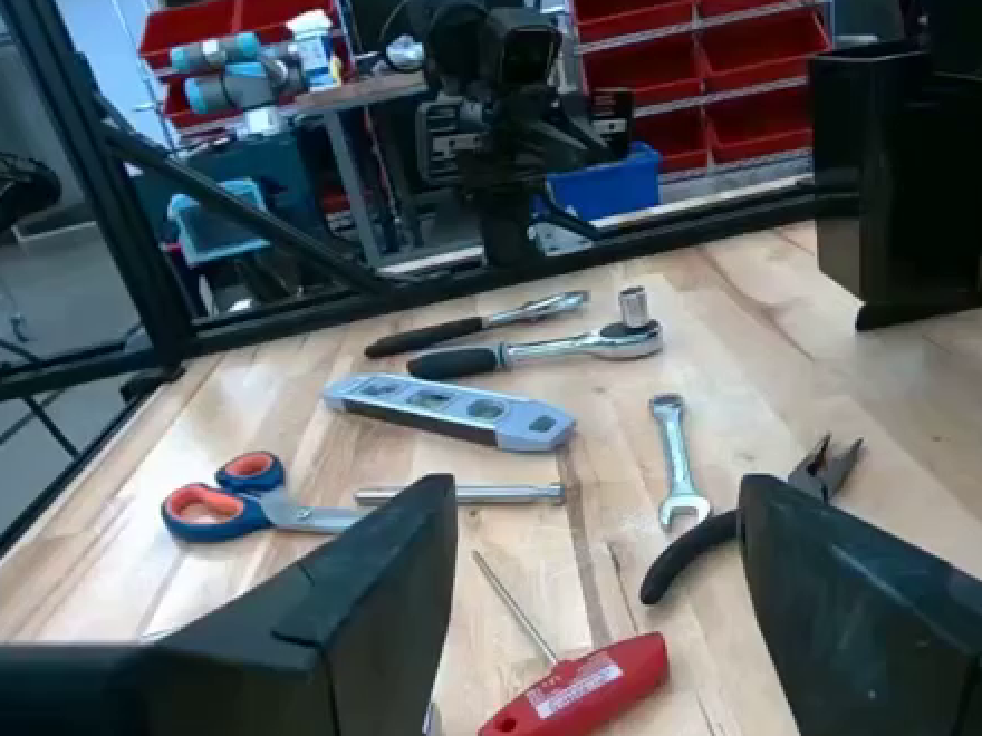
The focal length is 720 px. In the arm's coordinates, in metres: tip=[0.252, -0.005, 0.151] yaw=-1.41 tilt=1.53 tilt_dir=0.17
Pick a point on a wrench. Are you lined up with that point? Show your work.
Wrench: pixel (686, 498)
Spot straight below the gripper: below the picture
Gap right in the picture: about 0.033 m
Gap up in the picture: about 0.217 m
Picture right, in the arm's axes = (cos(yaw), sin(yaw)) = (cos(-1.41), sin(-1.41)) = (0.160, -0.987)
Picture up, in the arm's axes = (-sin(yaw), cos(yaw)) = (0.987, 0.160)
Move = gap right * picture right + gap up * picture up = 0.033 * (0.160, -0.987) + 0.217 * (0.987, 0.160) = (0.219, 0.002) m
New position = tip + move = (0.252, -0.005) + (0.219, 0.002) = (0.471, -0.003) m
Length of the move = sqrt(0.219^2 + 0.002^2) = 0.219 m
Lined up (within 0.02 m)? 0.219 >= 0.02, so no
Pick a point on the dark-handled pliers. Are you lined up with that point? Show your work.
Dark-handled pliers: pixel (820, 476)
Spot straight below the gripper: below the picture
Gap right in the picture: about 0.098 m
Gap up in the picture: about 0.209 m
Picture right, in the arm's axes = (cos(yaw), sin(yaw)) = (cos(-1.41), sin(-1.41)) = (0.160, -0.987)
Picture up, in the arm's axes = (-sin(yaw), cos(yaw)) = (0.987, 0.160)
Move = gap right * picture right + gap up * picture up = 0.098 * (0.160, -0.987) + 0.209 * (0.987, 0.160) = (0.222, -0.063) m
New position = tip + move = (0.252, -0.005) + (0.222, -0.063) = (0.474, -0.068) m
Length of the move = sqrt(0.222^2 + (-0.063)^2) = 0.231 m
Lined up (within 0.02 m)? 0.231 >= 0.02, so no
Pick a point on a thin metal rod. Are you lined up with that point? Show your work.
Thin metal rod: pixel (525, 625)
Spot straight below the gripper: below the picture
Gap right in the picture: about -0.049 m
Gap up in the picture: about 0.151 m
Picture right, in the arm's axes = (cos(yaw), sin(yaw)) = (cos(-1.41), sin(-1.41)) = (0.160, -0.987)
Picture up, in the arm's axes = (-sin(yaw), cos(yaw)) = (0.987, 0.160)
Move = gap right * picture right + gap up * picture up = -0.049 * (0.160, -0.987) + 0.151 * (0.987, 0.160) = (0.141, 0.073) m
New position = tip + move = (0.252, -0.005) + (0.141, 0.073) = (0.393, 0.068) m
Length of the move = sqrt(0.141^2 + 0.073^2) = 0.159 m
Lined up (within 0.02 m)? 0.159 >= 0.02, so no
